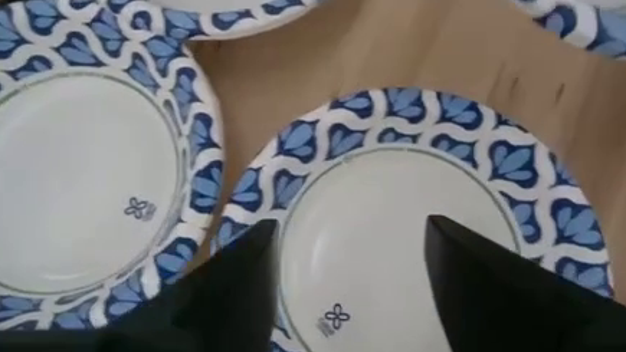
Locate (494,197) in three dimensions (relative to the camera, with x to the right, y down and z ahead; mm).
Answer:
(99, 12, 256)

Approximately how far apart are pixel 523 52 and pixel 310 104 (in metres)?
0.14

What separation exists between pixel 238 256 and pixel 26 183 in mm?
236

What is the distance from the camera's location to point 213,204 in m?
0.23

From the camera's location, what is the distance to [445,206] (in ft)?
0.85

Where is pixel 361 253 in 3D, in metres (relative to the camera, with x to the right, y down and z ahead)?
(0.027, 0.042, 0.257)

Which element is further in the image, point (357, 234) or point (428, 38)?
point (428, 38)

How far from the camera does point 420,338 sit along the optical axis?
0.25m

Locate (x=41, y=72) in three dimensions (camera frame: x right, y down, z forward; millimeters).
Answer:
(-161, -62, 270)

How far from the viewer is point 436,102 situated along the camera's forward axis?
23.8cm

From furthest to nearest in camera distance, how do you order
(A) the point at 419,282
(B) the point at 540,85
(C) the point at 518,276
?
(B) the point at 540,85 > (A) the point at 419,282 > (C) the point at 518,276

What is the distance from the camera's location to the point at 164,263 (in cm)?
21.6

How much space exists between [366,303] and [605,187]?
0.15 meters

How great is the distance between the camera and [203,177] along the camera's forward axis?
0.740 ft

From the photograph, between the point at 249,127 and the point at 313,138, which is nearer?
the point at 313,138

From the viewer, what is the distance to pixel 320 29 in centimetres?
28.9

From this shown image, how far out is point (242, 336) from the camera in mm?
74

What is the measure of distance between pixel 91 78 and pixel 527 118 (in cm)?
26.3

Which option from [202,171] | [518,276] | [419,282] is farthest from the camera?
[419,282]

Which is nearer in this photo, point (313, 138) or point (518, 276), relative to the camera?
point (518, 276)

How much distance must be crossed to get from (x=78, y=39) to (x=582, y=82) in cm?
29.8

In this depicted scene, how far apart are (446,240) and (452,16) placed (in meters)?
0.24

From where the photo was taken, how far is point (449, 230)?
0.320 ft
